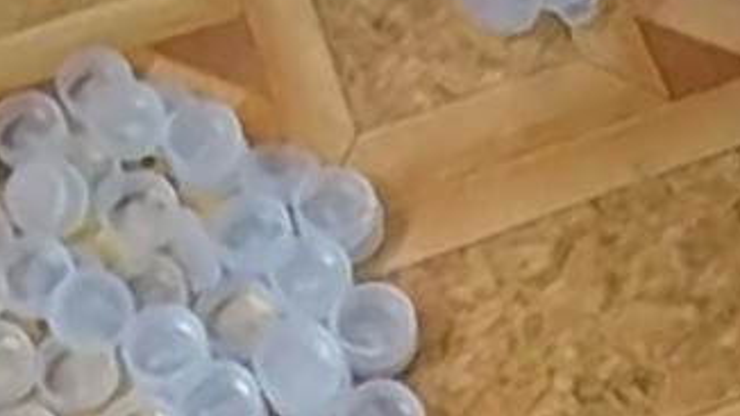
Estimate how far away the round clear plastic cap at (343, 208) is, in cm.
37.6
